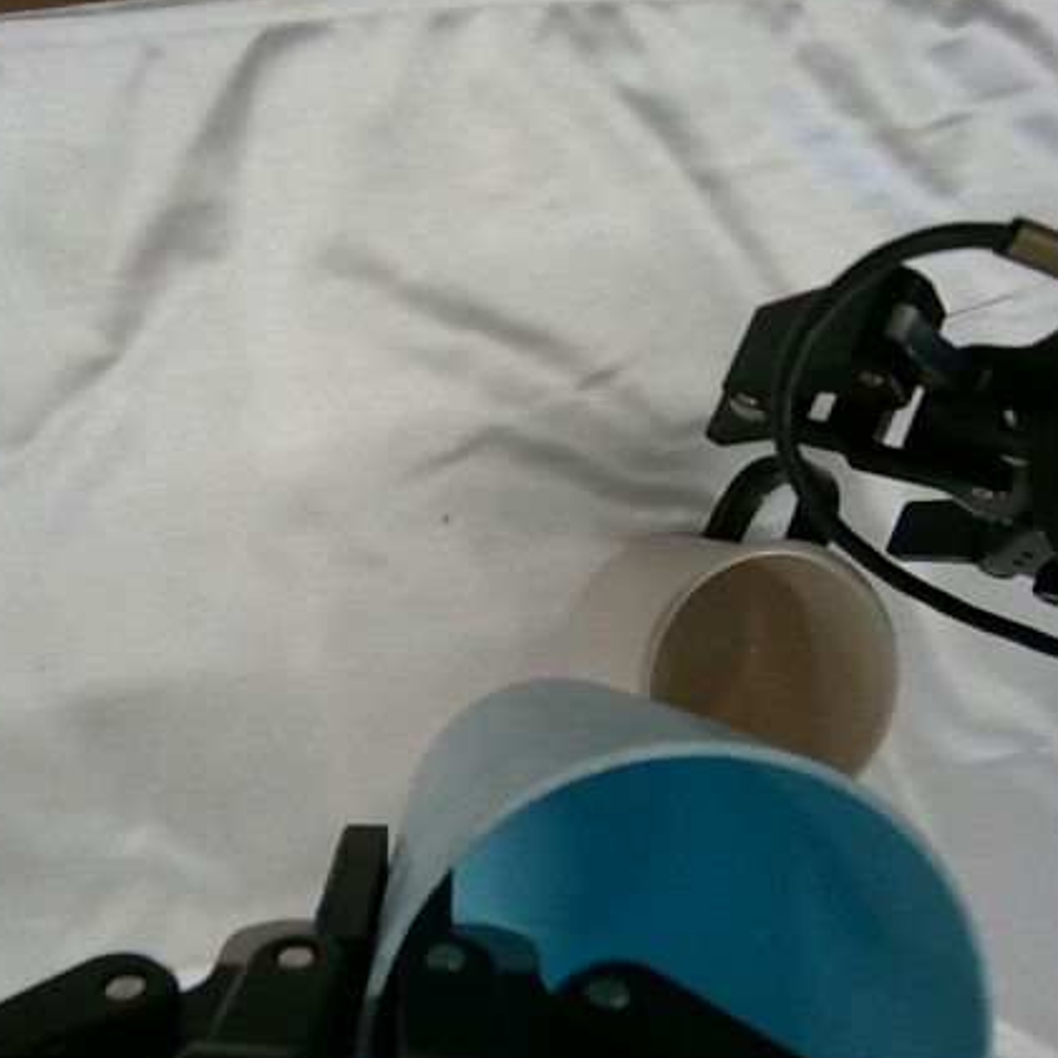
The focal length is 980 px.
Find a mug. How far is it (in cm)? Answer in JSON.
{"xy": [751, 658], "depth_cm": 39.0}
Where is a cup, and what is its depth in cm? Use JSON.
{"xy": [701, 933], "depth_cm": 18.6}
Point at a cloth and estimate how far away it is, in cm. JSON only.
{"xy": [144, 434], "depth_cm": 35.1}
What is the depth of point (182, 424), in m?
0.354
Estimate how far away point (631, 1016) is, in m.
0.106
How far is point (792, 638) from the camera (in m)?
0.371
